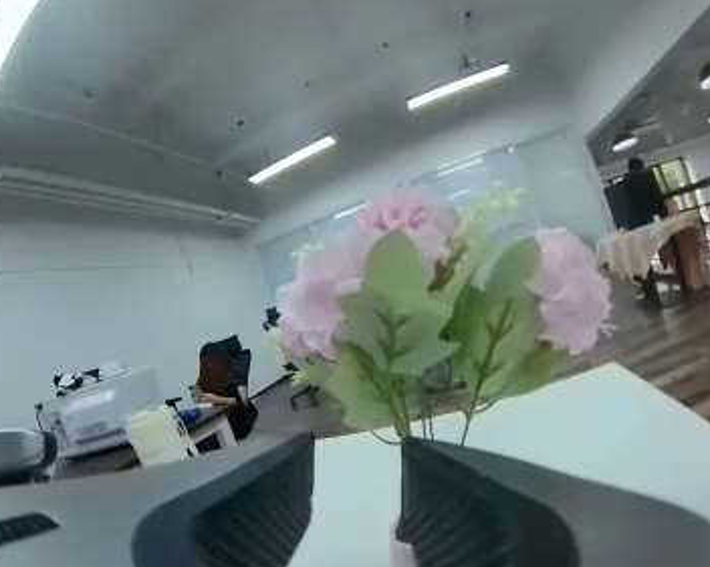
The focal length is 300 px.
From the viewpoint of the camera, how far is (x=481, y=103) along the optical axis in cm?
405.6

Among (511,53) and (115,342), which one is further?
(511,53)

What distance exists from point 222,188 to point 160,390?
4.366m

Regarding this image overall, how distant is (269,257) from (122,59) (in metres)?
3.663

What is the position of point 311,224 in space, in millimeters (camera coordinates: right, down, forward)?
(-721, -972, 4988)

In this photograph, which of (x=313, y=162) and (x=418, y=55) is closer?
(x=418, y=55)

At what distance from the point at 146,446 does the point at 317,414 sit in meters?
2.861

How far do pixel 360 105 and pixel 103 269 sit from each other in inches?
163.26

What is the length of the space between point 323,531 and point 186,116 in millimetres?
4389

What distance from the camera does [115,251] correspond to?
3230mm

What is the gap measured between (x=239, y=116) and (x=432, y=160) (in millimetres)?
2840

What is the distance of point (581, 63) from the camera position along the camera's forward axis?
9.502 feet

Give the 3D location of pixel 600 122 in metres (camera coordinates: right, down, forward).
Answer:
(3.241, -2.157, 3.108)

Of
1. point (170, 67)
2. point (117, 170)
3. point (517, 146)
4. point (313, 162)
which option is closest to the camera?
point (170, 67)

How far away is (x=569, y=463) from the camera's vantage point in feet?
0.959

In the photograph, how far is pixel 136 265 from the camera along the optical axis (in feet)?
11.291

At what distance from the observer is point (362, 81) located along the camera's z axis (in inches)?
147.81

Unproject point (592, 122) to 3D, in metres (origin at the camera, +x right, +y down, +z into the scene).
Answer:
(3.299, -2.270, 3.319)

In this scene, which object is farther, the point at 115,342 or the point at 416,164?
the point at 416,164

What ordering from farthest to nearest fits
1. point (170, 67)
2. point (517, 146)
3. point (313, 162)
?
point (313, 162) → point (517, 146) → point (170, 67)

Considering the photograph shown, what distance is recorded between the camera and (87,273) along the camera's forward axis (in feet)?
9.391

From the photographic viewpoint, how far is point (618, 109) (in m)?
2.723

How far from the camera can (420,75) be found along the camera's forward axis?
386.8cm
